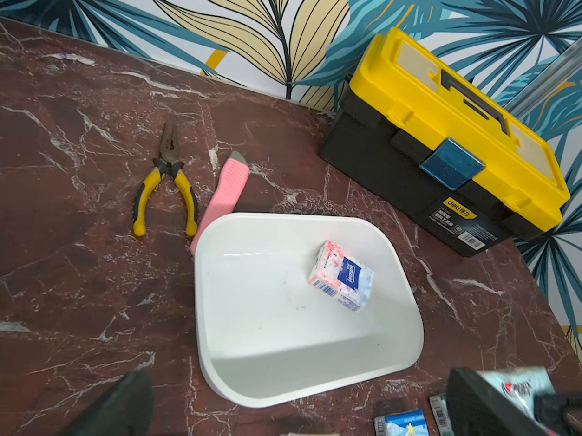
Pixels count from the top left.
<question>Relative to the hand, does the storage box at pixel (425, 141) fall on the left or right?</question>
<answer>right</answer>
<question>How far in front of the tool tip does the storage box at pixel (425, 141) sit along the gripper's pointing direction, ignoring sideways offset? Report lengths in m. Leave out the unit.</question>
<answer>0.359</answer>
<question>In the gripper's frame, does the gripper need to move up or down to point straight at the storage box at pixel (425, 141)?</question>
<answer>down</answer>
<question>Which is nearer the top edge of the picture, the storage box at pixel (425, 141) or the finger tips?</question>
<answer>the storage box at pixel (425, 141)</answer>
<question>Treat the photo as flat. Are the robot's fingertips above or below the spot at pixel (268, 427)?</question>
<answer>above</answer>
